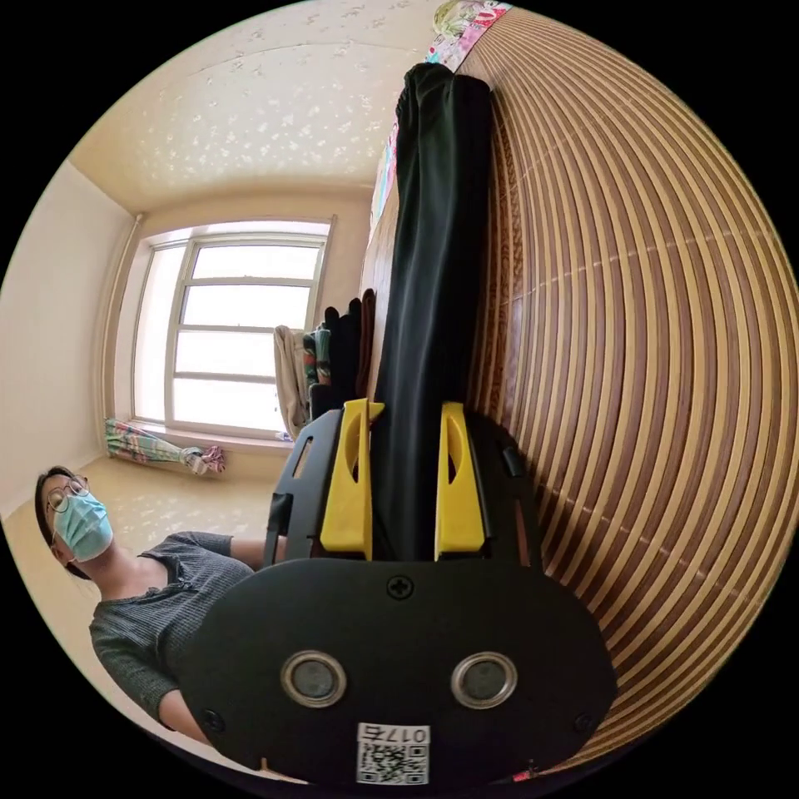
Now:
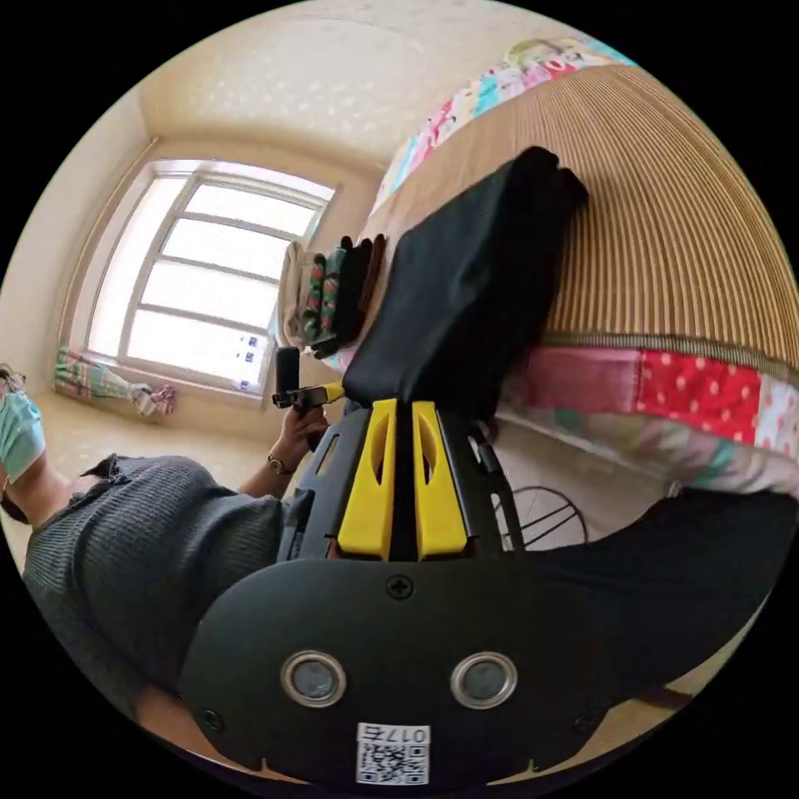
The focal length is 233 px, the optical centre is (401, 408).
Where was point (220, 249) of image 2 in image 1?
[237, 309]
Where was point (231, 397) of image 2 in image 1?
[277, 449]
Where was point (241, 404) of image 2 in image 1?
[288, 453]
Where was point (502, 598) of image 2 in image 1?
on the gripper
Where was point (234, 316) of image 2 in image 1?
[265, 372]
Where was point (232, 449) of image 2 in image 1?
hidden
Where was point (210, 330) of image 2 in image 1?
[246, 388]
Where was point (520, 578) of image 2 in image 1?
on the gripper
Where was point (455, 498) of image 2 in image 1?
moved
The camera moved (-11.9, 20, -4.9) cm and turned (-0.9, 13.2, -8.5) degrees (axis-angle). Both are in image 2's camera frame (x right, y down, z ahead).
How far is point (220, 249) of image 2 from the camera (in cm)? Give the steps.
Same point in image 1: (237, 309)
Lens distortion: too large to triangulate
Depth by eye ≈ 129.7 cm
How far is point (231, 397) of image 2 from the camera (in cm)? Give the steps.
Same point in image 1: (277, 449)
Lens distortion: too large to triangulate
Depth by eye ≈ 148.6 cm
